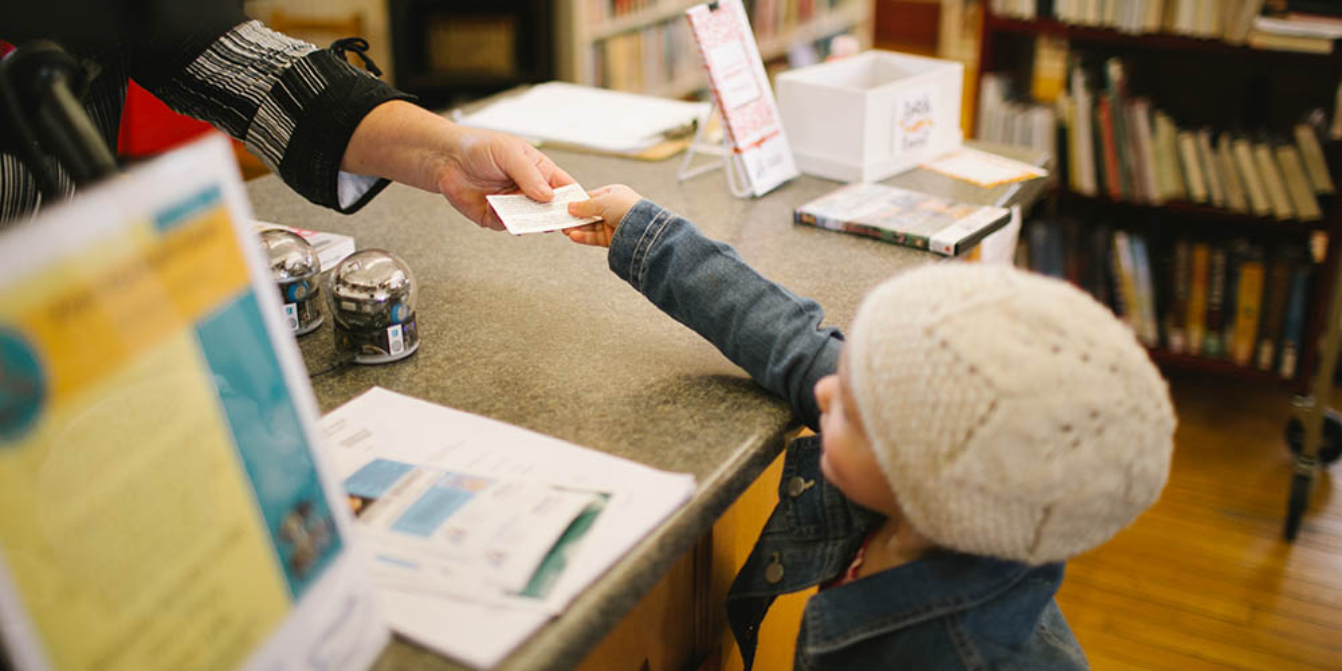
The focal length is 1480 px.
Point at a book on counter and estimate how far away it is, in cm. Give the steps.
Position in the image: (903, 218)
Opposite edges: (799, 207), (1003, 226)
Apparent size = √((1003 - 799)² + (226 - 207)²) = 205 px
Physical size ≈ 19.8 cm
Depth = focal length · physical size / apparent size = 1480 · 19.8 / 205 = 142.9 cm
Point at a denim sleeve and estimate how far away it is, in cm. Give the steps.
Position in the image: (728, 305)
Opposite edges: (620, 222), (824, 375)
Apparent size = √((824 - 620)² + (375 - 222)²) = 255 px
Physical size ≈ 19.6 cm
Depth = focal length · physical size / apparent size = 1480 · 19.6 / 255 = 113.8 cm
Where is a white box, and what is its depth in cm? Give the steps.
Position in the image: (870, 113)
Opposite edges: (783, 125), (958, 102)
Apparent size = √((958 - 783)² + (125 - 102)²) = 177 px
Physical size ≈ 19.0 cm
Depth = focal length · physical size / apparent size = 1480 · 19.0 / 177 = 158.9 cm
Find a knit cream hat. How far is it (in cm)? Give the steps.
Position in the image: (1008, 409)
Opposite edges: (860, 307), (1148, 506)
Apparent size = √((1148 - 860)² + (506 - 307)²) = 350 px
Physical size ≈ 21.2 cm
Depth = focal length · physical size / apparent size = 1480 · 21.2 / 350 = 89.6 cm
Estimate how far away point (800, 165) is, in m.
1.61
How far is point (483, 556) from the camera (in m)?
0.92
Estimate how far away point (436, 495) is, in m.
0.97
